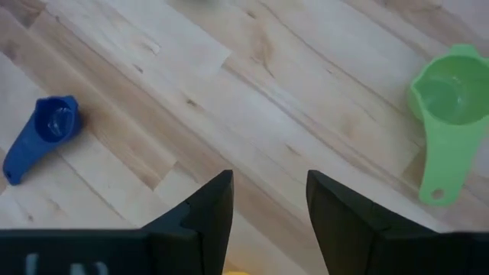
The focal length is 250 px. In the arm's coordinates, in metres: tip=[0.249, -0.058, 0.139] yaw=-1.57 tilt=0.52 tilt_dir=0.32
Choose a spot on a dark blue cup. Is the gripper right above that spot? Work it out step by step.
Dark blue cup: pixel (42, 134)
Spot straight below the gripper: (285, 177)
Offset right in the picture ≈ -0.265 m
Offset up in the picture ≈ 0.047 m
Picture right, in the arm's axes = (cos(yaw), sin(yaw)) = (cos(-1.57), sin(-1.57)) = (0.001, -1.000)
Picture up, in the arm's axes = (-sin(yaw), cos(yaw)) = (1.000, 0.001)
Move = offset right × picture right + offset up × picture up = -0.265 × (0.001, -1.000) + 0.047 × (1.000, 0.001) = (0.047, 0.265) m
New position = tip + move = (0.249, -0.058) + (0.047, 0.265) = (0.296, 0.207) m
Distance to move = √(0.047² + 0.265²) = 0.269 m
Lined up (within 0.02 m)? 0.269 ≥ 0.02, so no
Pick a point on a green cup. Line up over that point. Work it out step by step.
Green cup: pixel (447, 99)
Spot straight below the gripper: (285, 177)
Offset right in the picture ≈ 0.154 m
Offset up in the picture ≈ 0.075 m
Picture right, in the arm's axes = (cos(yaw), sin(yaw)) = (cos(-1.57), sin(-1.57)) = (0.001, -1.000)
Picture up, in the arm's axes = (-sin(yaw), cos(yaw)) = (1.000, 0.001)
Move = offset right × picture right + offset up × picture up = 0.154 × (0.001, -1.000) + 0.075 × (1.000, 0.001) = (0.075, -0.154) m
New position = tip + move = (0.249, -0.058) + (0.075, -0.154) = (0.324, -0.212) m
Distance to move = √(0.075² + (-0.154)²) = 0.171 m
Lined up before the move (within 0.02 m)? 0.171 ≥ 0.02, so no
